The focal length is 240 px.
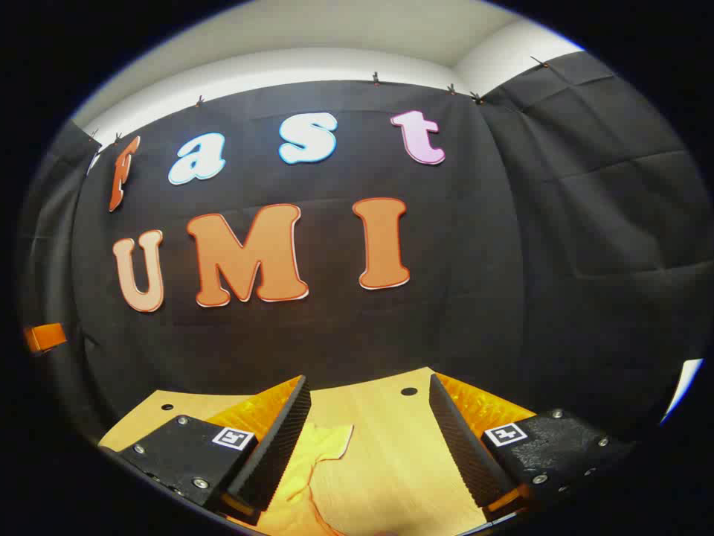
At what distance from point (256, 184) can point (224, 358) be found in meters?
0.642

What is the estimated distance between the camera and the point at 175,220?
1.977 ft

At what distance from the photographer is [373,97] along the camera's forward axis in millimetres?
760

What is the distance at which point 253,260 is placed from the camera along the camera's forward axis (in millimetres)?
654

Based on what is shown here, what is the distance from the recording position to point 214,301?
24.70 inches

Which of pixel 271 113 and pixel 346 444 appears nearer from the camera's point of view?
pixel 346 444

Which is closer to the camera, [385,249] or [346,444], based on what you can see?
[346,444]

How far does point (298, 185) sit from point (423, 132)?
1.874ft

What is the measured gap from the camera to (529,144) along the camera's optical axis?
61.0 centimetres

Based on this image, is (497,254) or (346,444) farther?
(497,254)

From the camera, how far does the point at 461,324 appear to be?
2.493 ft

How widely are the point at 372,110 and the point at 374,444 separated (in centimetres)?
121.9

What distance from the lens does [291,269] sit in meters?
0.680

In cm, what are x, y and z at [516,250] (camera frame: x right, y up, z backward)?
(54.5, 7.2, -68.2)

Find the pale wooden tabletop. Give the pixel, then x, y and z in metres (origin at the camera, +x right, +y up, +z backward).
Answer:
(392, 447), at (0.072, -0.433, -0.367)

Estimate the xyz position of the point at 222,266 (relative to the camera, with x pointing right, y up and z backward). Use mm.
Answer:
(-404, 6, -631)

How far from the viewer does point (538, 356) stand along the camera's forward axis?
0.597m

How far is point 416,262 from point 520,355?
557 millimetres
